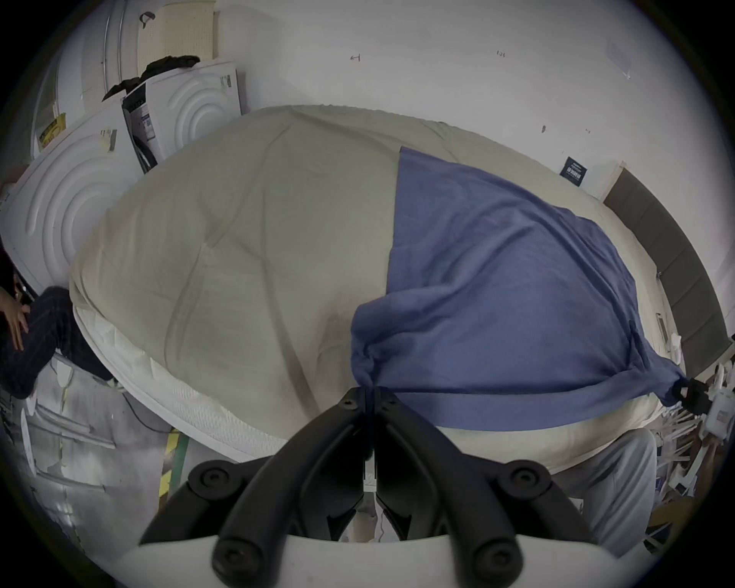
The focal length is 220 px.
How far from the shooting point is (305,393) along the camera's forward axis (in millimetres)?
151

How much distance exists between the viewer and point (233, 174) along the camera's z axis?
0.311 meters

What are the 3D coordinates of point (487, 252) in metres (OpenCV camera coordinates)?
(0.146, -0.052, 0.237)

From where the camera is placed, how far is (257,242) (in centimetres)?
22.4

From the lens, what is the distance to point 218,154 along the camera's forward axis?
1.218 ft

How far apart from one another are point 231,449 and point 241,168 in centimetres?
44.1

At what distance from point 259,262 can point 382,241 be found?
0.135 metres

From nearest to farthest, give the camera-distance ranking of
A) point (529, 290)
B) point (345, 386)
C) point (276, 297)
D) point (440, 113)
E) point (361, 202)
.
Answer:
point (345, 386)
point (276, 297)
point (529, 290)
point (361, 202)
point (440, 113)

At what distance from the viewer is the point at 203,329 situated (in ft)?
0.537

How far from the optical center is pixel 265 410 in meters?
0.141

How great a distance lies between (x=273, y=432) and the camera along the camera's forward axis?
0.446ft

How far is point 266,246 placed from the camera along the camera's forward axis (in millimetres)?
222

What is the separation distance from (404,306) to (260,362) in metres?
0.128

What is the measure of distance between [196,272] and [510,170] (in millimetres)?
743

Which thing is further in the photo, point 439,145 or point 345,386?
point 439,145

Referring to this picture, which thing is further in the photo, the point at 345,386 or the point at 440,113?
the point at 440,113

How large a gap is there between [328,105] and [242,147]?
0.750 meters

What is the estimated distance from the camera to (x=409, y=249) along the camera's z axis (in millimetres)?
236

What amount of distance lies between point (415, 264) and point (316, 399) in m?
0.162

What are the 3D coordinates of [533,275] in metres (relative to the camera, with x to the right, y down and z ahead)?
(0.213, -0.026, 0.228)

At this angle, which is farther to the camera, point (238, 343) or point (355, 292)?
point (355, 292)

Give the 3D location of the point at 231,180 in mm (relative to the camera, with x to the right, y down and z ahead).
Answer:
(-239, -200, 299)

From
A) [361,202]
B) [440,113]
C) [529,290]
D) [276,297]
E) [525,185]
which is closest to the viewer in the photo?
[276,297]
